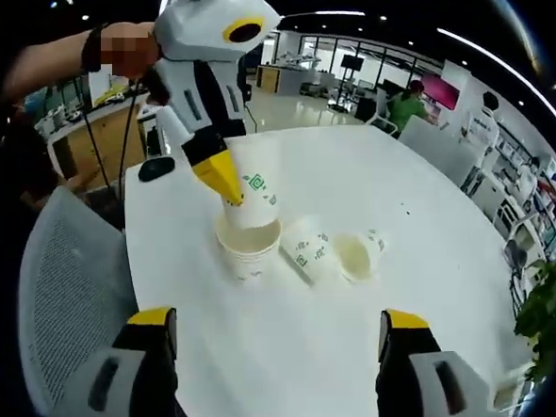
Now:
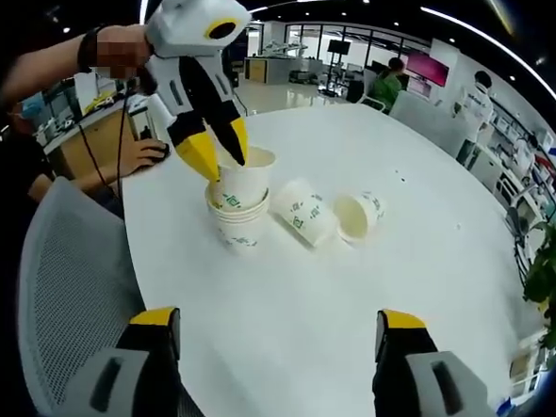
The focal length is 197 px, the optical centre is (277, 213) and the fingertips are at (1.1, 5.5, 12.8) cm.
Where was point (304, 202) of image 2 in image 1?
[310, 242]
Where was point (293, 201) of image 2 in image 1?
[299, 240]
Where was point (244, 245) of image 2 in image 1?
[247, 276]
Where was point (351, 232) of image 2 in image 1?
[354, 271]
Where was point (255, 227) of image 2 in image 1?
[260, 260]
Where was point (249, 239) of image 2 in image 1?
[252, 271]
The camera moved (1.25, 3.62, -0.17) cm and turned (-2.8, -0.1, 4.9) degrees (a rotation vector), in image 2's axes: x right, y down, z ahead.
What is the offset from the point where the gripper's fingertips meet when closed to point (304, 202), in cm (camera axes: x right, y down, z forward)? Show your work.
In image 1: (310, 242)
Lens distortion: small
Corrected for the turn = (310, 242) rotated by (2.8, 0.1, -4.9) degrees = (312, 229)
Disparity in y = 229 - 202 = 27 px
Pixels from centre = 229 - 213 = 16 px
Depth = (focal length * move down - pixels from centre * move ahead) / disparity = (197 * 3.62 - 16 * (-0.17)) / 27 = (713.14 - (-2.72)) / 27 = 715.86 / 27 = 26.5 cm
Right of the camera = (x - centre x) * depth / focal length = (304 - 277) * 26.5 / 197 = 3.6 cm
Down from the camera = (y - centre y) * depth / focal length = (202 - 213) * 26.5 / 197 = -1.5 cm
From the fingertips = (right, down, depth) - fingertips = (3.6, -1.5, 26.5) - (1.1, 5.5, 12.8) = (2.5, -7.0, 13.7) cm
If I closed now, would that point be between the fingertips? no
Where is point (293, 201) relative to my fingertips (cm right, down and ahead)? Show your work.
In image 1: (299, 240)
Lens distortion: small
Corrected for the turn = (299, 240) rotated by (2.8, 0.1, -4.9) degrees = (301, 228)
Disparity in y = 228 - 201 = 27 px
Pixels from centre = 228 - 213 = 15 px
Depth = (focal length * move down - pixels from centre * move ahead) / disparity = (197 * 3.62 - 15 * (-0.17)) / 27 = (713.14 - (-2.55)) / 27 = 715.69 / 27 = 26.5 cm
Right of the camera = (x - centre x) * depth / focal length = (293 - 277) * 26.5 / 197 = 2.2 cm
Down from the camera = (y - centre y) * depth / focal length = (201 - 213) * 26.5 / 197 = -1.6 cm
From the fingertips = (right, down, depth) - fingertips = (2.2, -1.6, 26.5) - (1.1, 5.5, 12.8) = (1.1, -7.1, 13.7) cm
If I closed now, would that point be between the fingertips? no
